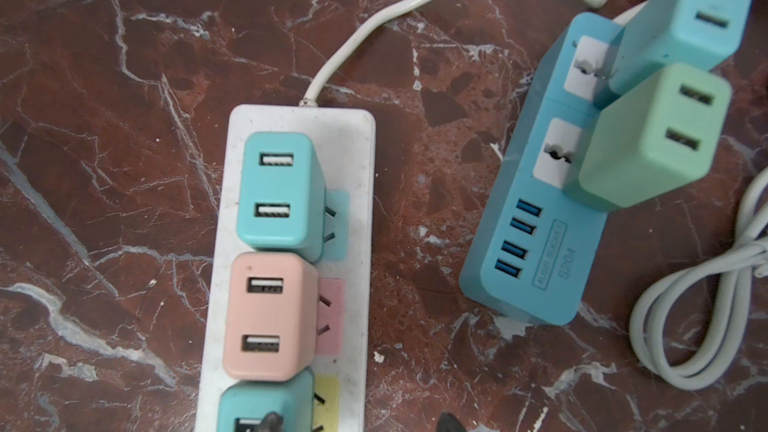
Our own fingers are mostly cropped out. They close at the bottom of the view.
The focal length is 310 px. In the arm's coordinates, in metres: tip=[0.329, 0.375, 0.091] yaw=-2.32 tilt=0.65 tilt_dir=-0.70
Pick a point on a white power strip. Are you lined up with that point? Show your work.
White power strip: at (359, 131)
Going straight down, the gripper lands at: (356, 387)
Error right in the image: about 0.001 m
Error up in the image: about 0.119 m
Image right, in the arm's axes = (cos(yaw), sin(yaw)) = (cos(-2.32), sin(-2.32)) = (-0.681, -0.732)
Image up, in the arm's axes = (-sin(yaw), cos(yaw)) = (0.732, -0.681)
Move = error right * image right + error up * image up = 0.001 * (-0.681, -0.732) + 0.119 * (0.732, -0.681) = (0.086, -0.082) m
Goal = tip + move = (0.329, 0.375) + (0.086, -0.082) = (0.415, 0.293) m
Length of the move = sqrt(0.086^2 + (-0.082)^2) = 0.119 m
Lined up (within 0.02 m)? 0.119 >= 0.02, so no
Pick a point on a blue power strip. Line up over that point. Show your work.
Blue power strip: at (533, 240)
Going straight down, the gripper lands at: (356, 387)
Error right in the image: about 0.088 m
Error up in the image: about 0.064 m
Image right, in the arm's axes = (cos(yaw), sin(yaw)) = (cos(-2.32), sin(-2.32)) = (-0.681, -0.732)
Image up, in the arm's axes = (-sin(yaw), cos(yaw)) = (0.732, -0.681)
Move = error right * image right + error up * image up = 0.088 * (-0.681, -0.732) + 0.064 * (0.732, -0.681) = (-0.013, -0.108) m
Goal = tip + move = (0.329, 0.375) + (-0.013, -0.108) = (0.316, 0.267) m
Length of the move = sqrt((-0.013)^2 + (-0.108)^2) = 0.109 m
Already lined up (within 0.02 m)? 0.109 >= 0.02, so no
